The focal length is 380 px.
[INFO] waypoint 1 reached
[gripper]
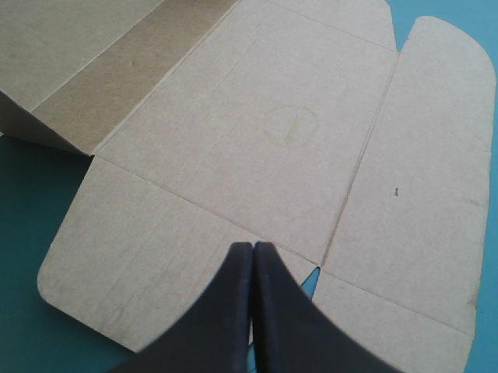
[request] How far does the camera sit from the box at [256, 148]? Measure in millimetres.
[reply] approximately 327 mm
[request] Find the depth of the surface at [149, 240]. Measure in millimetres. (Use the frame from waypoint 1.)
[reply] approximately 268 mm
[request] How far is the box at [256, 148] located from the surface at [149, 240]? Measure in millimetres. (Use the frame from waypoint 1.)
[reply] approximately 117 mm
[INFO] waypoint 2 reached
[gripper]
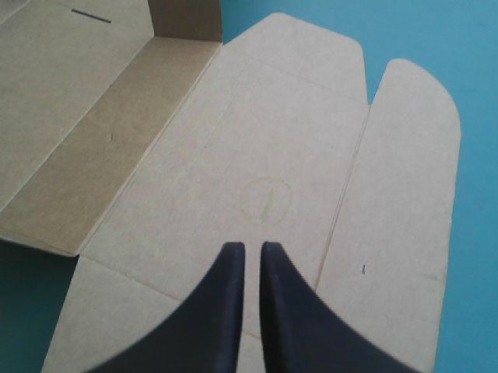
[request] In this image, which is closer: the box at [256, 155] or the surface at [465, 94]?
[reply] the box at [256, 155]
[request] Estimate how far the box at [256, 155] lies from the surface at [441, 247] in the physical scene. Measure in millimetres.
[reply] approximately 191 mm
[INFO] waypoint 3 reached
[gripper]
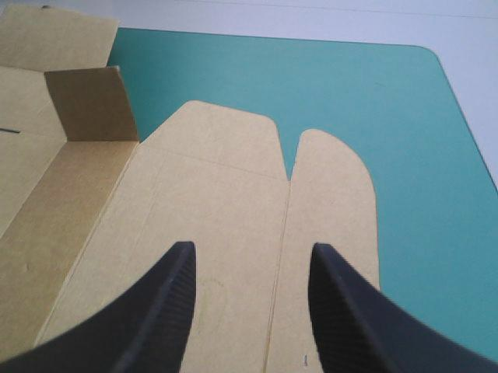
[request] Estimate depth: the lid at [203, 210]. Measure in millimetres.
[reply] approximately 427 mm
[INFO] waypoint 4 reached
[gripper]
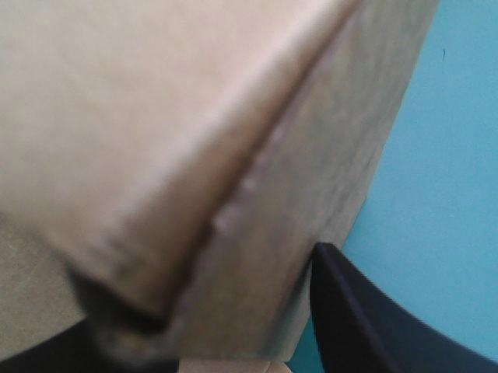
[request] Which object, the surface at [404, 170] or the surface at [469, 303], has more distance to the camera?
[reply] the surface at [404, 170]
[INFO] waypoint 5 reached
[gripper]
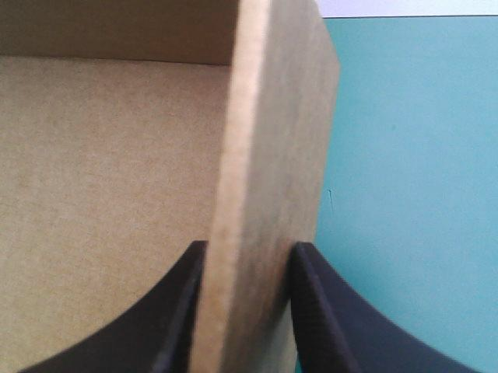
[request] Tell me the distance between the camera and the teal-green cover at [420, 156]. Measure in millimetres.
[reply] approximately 355 mm
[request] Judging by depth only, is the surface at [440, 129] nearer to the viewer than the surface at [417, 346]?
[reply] no
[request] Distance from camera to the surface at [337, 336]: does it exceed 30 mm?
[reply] yes
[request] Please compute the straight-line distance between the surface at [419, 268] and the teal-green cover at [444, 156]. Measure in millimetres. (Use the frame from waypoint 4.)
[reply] approximately 68 mm
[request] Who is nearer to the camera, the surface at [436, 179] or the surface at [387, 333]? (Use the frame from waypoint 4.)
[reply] the surface at [387, 333]
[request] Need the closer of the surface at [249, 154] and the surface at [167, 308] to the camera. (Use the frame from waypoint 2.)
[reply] the surface at [167, 308]
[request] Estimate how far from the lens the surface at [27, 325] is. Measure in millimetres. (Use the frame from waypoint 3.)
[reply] approximately 339 mm
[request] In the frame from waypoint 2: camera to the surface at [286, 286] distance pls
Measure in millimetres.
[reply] approximately 91 mm
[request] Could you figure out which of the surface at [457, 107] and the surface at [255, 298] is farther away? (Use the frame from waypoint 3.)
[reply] the surface at [457, 107]
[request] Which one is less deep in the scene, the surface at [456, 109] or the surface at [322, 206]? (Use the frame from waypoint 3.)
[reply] the surface at [322, 206]
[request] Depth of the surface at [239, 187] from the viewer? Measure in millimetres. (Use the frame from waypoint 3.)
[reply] approximately 451 mm
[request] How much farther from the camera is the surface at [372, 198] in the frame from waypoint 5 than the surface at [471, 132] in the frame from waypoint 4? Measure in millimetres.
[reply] 126 mm
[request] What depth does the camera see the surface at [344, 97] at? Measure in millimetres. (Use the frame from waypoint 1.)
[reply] approximately 374 mm
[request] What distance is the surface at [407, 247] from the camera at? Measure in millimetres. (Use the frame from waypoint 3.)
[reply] approximately 409 mm
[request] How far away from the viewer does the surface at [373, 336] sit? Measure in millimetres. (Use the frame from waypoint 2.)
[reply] approximately 304 mm
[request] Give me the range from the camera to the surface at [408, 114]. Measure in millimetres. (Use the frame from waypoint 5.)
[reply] approximately 375 mm
